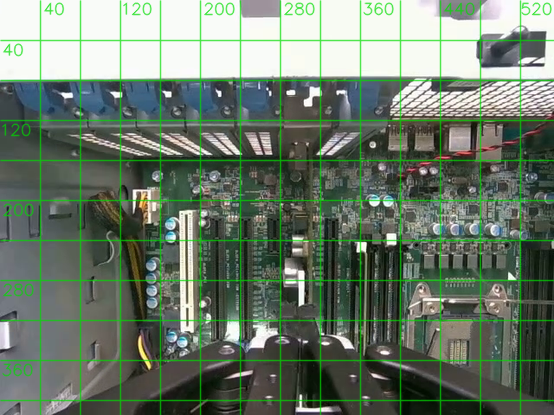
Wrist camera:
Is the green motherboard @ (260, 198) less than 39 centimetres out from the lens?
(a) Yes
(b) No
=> a
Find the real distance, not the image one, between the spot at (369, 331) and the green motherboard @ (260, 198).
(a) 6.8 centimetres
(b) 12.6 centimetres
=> b
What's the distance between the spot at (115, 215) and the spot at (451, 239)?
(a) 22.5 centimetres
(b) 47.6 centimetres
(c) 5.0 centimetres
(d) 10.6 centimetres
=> a
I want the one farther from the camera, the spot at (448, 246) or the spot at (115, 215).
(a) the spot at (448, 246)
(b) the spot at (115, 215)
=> a
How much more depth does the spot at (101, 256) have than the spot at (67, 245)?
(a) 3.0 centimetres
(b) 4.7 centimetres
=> a
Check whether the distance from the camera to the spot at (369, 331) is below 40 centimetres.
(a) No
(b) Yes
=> b
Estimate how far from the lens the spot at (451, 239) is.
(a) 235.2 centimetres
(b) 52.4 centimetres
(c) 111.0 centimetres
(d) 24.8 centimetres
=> d
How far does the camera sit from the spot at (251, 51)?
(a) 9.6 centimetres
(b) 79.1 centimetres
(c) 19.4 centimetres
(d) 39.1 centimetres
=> a
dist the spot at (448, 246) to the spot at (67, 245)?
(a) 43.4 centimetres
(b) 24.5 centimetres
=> b
